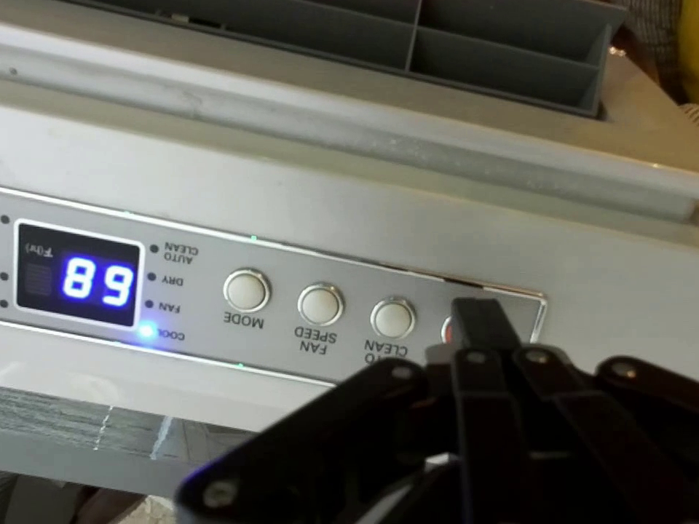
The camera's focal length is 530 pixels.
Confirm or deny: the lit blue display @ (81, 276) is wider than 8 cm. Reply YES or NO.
NO.
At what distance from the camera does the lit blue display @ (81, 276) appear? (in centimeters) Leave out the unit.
18.1
